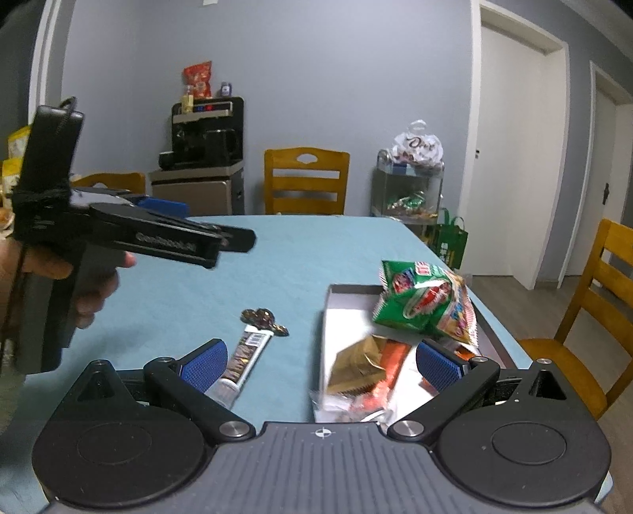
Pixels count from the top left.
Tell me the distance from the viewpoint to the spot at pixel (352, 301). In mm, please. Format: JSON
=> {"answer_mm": 386}
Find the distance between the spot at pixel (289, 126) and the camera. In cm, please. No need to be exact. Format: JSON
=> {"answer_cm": 147}
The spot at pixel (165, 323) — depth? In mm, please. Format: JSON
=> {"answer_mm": 337}
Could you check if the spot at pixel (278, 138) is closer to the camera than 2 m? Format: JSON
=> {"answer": true}
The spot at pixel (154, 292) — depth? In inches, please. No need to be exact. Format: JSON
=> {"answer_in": 16}
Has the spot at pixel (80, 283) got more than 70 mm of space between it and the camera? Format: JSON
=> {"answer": true}
